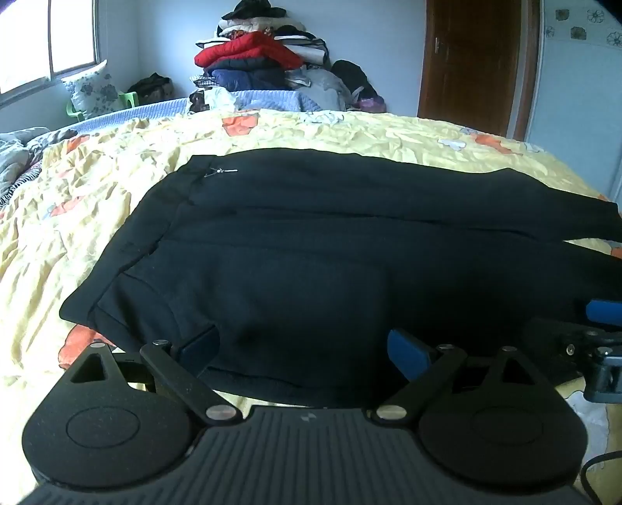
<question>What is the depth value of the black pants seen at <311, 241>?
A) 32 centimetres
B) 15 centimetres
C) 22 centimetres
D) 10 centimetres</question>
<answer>C) 22 centimetres</answer>
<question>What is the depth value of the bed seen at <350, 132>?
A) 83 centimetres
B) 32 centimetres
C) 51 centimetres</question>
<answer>C) 51 centimetres</answer>
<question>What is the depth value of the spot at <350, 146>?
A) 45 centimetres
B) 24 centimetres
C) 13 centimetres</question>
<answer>A) 45 centimetres</answer>
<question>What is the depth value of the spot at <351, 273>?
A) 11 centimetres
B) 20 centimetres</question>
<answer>B) 20 centimetres</answer>
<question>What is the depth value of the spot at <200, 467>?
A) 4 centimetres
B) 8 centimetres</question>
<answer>A) 4 centimetres</answer>
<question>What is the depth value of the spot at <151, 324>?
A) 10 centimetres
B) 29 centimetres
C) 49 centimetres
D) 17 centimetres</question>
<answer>D) 17 centimetres</answer>
